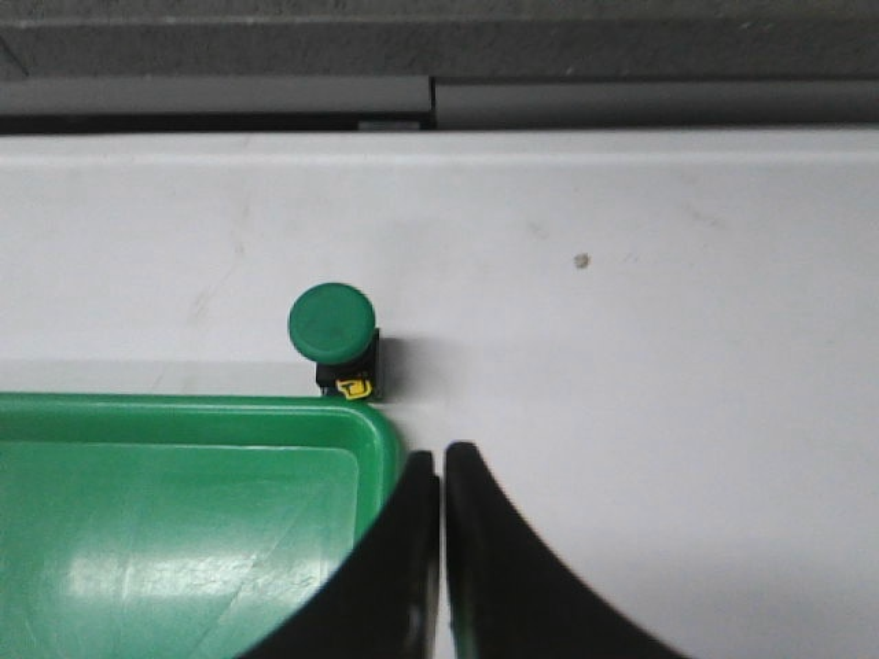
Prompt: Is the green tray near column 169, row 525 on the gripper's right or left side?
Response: left

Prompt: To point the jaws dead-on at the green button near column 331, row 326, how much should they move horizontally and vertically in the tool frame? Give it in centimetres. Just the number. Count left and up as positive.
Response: [4.9, -3.7]

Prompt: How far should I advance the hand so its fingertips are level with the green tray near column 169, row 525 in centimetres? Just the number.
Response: 17.7

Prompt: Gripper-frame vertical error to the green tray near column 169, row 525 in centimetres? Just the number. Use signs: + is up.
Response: -14.3

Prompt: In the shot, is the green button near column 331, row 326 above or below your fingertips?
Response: above

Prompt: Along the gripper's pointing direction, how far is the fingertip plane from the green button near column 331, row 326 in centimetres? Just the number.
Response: 17.4

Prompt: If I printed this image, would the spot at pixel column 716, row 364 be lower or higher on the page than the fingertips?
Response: higher

